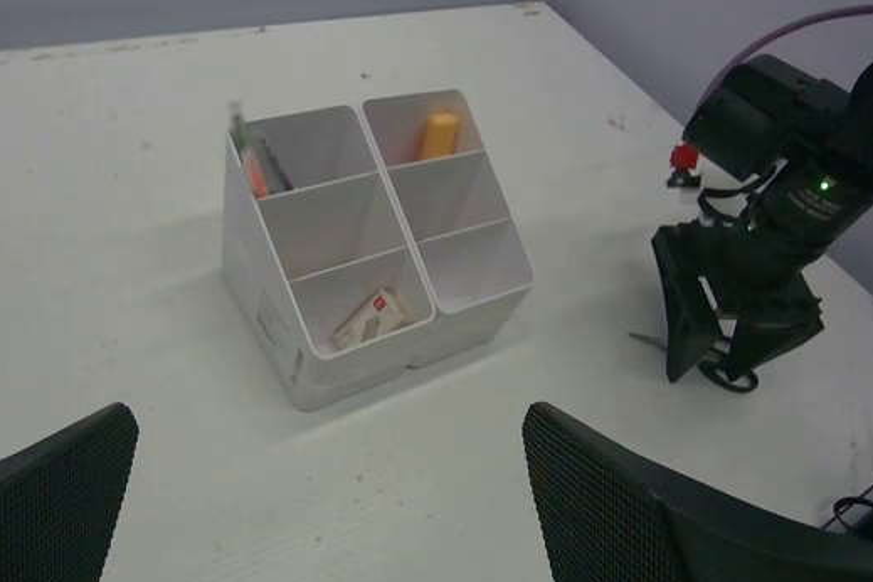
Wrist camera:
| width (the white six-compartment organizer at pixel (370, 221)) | 0.214 m |
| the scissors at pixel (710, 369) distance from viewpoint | 0.560 m |
